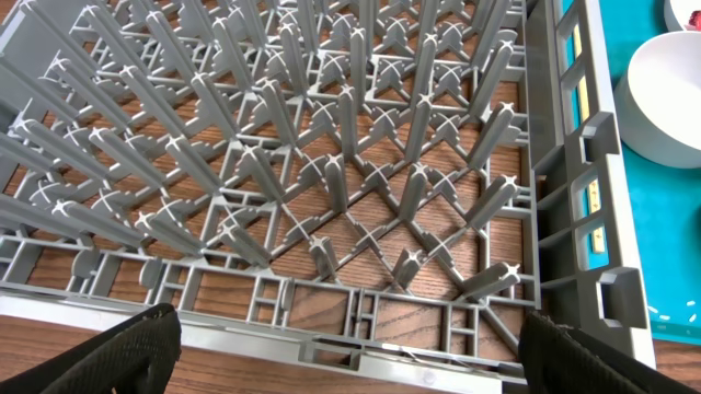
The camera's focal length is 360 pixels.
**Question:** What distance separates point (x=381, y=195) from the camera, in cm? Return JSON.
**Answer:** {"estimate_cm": 29.6}

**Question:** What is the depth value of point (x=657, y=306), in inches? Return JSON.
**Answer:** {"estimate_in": 10.4}

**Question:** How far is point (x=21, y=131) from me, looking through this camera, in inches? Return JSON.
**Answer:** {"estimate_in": 9.2}

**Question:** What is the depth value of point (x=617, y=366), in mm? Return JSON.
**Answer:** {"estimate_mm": 64}

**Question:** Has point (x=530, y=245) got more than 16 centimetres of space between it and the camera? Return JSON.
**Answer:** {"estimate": true}

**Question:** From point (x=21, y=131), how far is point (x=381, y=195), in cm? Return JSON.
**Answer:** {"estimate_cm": 25.6}

